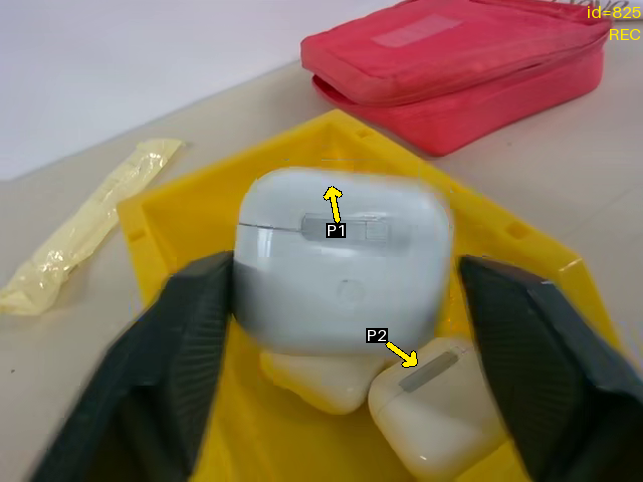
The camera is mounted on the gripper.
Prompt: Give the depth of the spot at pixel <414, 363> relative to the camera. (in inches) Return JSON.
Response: {"result_in": 6.2}

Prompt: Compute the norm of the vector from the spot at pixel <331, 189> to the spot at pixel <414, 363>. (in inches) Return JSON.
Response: {"result_in": 3.9}

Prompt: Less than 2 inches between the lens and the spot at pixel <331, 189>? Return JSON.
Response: {"result": false}

